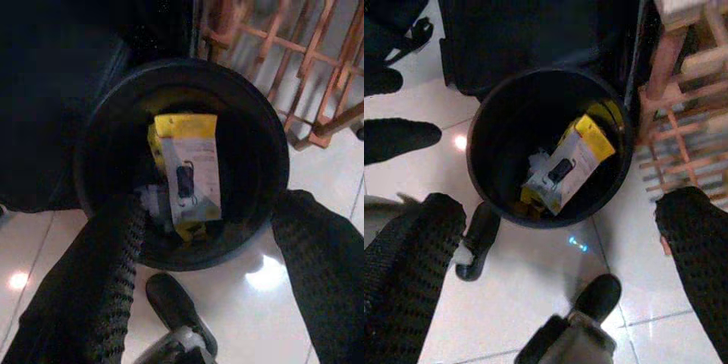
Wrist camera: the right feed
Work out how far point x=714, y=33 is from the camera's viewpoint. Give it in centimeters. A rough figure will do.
20 cm
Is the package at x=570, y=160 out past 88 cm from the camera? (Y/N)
N
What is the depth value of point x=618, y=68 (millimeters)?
431 mm
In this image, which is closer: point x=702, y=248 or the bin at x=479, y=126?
Point x=702, y=248
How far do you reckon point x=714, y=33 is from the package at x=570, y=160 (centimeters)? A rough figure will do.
39 cm
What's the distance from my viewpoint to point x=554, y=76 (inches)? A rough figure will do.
18 in
